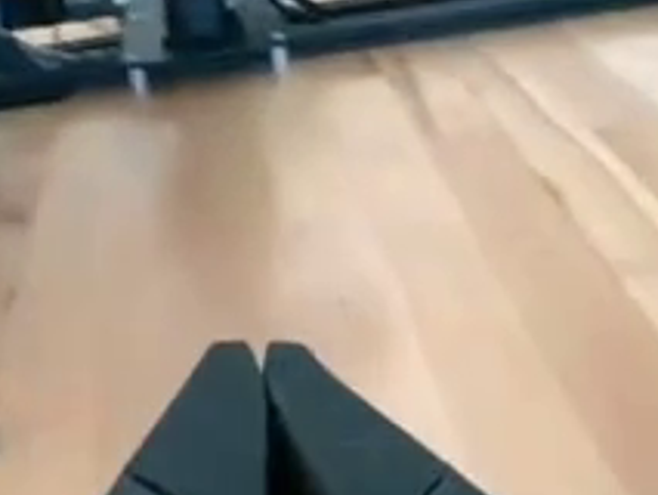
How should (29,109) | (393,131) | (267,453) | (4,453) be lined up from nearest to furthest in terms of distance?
(267,453), (4,453), (393,131), (29,109)

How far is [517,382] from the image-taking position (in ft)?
1.374

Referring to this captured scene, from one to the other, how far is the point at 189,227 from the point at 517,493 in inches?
10.08

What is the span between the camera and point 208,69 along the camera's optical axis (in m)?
0.755

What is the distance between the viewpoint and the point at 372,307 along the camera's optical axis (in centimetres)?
47.3

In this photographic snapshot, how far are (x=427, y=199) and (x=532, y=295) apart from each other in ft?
0.351

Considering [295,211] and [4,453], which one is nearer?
[4,453]

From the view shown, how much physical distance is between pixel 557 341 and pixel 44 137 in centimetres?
40.6

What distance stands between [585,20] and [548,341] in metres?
0.413

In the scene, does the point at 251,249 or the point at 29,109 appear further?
the point at 29,109

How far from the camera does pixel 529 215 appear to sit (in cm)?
53.6

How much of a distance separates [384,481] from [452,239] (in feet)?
1.473

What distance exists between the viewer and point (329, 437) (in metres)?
0.084

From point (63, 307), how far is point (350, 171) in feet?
0.637

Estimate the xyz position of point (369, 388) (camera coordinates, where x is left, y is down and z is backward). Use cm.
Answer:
(-1.5, 5.8, -42.1)

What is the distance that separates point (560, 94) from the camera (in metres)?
0.667

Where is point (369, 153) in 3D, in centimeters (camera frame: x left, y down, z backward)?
(-2.2, -5.7, -61.6)

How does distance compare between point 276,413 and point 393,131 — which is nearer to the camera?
point 276,413

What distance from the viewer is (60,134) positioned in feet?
2.258

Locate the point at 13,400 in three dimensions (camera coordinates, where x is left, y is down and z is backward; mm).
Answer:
(140, 68, -429)

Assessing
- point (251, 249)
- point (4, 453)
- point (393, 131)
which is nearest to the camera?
point (4, 453)

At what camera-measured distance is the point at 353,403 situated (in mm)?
91

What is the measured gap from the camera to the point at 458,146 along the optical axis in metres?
0.613
